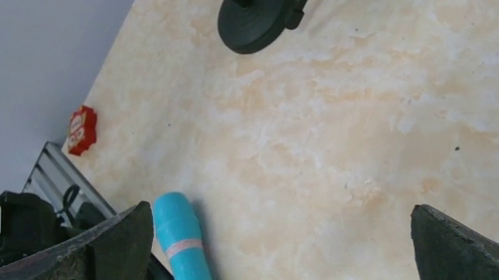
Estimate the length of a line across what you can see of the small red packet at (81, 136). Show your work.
Physical span ≈ 7.5 cm
Edges: (81, 105), (81, 153)
Apparent span = 153 - 105 = 48 px
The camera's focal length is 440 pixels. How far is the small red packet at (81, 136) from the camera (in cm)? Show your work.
Depth = focal length × physical span / apparent span = 440 × 7.5 / 48 = 68.8 cm
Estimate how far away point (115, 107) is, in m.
0.65
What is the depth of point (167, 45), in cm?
60.7
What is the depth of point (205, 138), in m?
0.50
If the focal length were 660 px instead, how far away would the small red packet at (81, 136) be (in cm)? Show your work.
Depth = focal length × physical span / apparent span = 660 × 7.5 / 48 = 103.1 cm
